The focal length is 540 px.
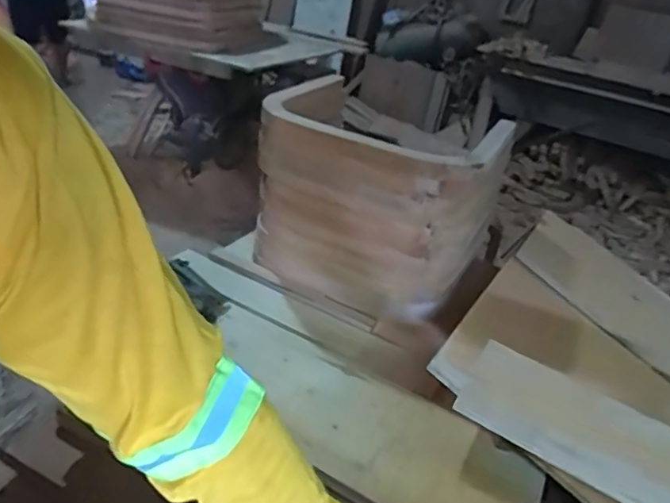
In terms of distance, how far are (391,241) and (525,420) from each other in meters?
0.56

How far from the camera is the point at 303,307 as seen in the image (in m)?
1.32

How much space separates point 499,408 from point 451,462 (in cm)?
28.4

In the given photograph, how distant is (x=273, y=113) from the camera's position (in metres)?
1.21

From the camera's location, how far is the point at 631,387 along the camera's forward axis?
1.18m

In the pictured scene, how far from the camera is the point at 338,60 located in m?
2.79

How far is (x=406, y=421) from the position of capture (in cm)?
105.2

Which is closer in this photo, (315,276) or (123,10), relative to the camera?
(315,276)

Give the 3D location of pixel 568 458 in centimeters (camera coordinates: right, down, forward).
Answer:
(30.2, 26.7, 69.0)

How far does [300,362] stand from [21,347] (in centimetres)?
90.1

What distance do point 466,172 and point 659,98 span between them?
1837 millimetres

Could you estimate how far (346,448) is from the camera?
3.324 ft

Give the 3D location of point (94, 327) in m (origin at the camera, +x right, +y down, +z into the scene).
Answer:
(-0.129, 0.041, 0.293)

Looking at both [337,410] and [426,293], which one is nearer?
[337,410]

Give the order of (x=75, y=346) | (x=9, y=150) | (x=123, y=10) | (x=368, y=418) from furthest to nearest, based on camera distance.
(x=123, y=10), (x=368, y=418), (x=75, y=346), (x=9, y=150)

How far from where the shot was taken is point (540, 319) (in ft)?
3.95

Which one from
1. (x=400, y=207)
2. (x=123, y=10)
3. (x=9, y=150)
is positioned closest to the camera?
(x=9, y=150)

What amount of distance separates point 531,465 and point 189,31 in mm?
1738

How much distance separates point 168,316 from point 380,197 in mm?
879

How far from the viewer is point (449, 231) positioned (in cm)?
122.2

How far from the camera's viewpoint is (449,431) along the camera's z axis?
103.5cm

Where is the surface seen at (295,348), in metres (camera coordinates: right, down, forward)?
(-0.087, 0.215, 1.198)

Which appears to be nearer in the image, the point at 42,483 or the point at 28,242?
the point at 28,242
